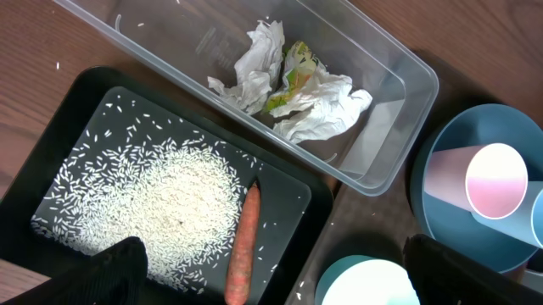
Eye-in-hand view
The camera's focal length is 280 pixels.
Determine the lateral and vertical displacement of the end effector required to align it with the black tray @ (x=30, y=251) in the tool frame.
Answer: left by 22.6 cm and down by 12.3 cm
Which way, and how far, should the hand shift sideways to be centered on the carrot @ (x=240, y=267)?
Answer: left by 3.3 cm
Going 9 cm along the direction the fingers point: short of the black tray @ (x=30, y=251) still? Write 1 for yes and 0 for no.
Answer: 1
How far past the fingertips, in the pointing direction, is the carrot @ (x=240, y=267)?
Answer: 13.3 cm
